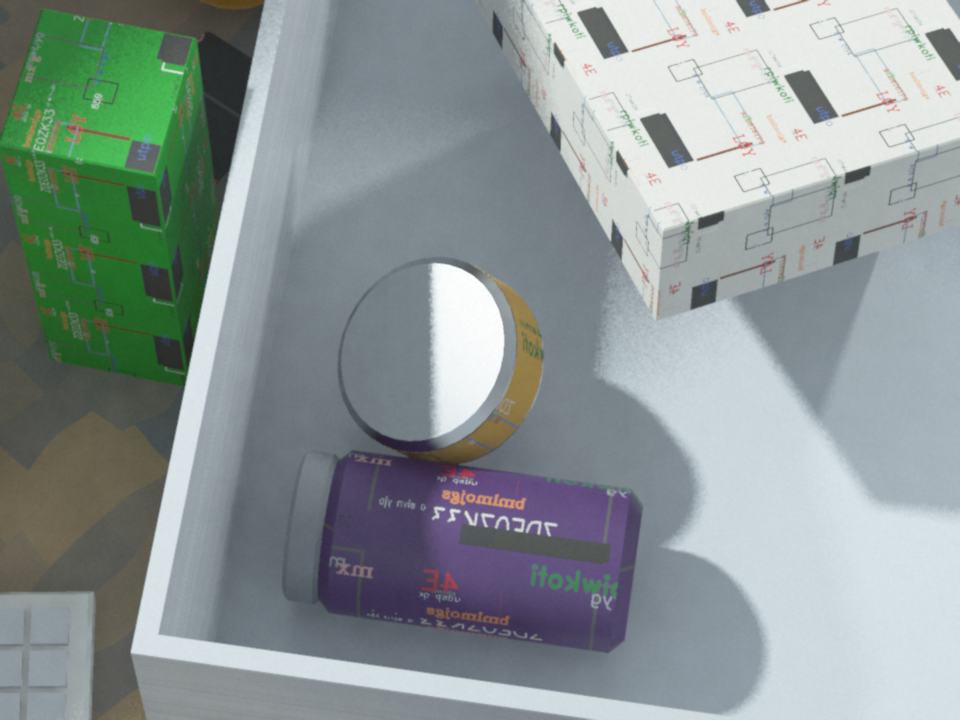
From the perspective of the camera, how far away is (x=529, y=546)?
4.536 feet

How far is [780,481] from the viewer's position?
1471 millimetres

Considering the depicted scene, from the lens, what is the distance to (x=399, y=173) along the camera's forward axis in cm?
153.6

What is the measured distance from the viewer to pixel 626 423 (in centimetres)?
148.3

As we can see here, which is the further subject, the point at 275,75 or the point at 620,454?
the point at 620,454

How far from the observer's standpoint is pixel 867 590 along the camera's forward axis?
1.449 meters

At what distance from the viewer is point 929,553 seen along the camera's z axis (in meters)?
1.457

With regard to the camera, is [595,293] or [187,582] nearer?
[187,582]

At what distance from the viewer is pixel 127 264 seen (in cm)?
139.1

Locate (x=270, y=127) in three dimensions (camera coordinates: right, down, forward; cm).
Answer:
(-8.7, -9.6, 138.5)

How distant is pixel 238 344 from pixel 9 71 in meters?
0.252

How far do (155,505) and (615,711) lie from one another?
29.9 centimetres

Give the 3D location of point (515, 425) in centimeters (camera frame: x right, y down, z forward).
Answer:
(1.5, 2.8, 141.5)

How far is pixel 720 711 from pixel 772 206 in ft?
0.730

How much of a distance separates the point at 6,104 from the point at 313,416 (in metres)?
0.216

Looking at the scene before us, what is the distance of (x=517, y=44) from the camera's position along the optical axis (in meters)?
1.457

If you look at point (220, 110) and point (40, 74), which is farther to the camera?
point (220, 110)

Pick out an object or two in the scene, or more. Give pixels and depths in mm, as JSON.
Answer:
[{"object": "jar", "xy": [463, 548], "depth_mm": 1383}]
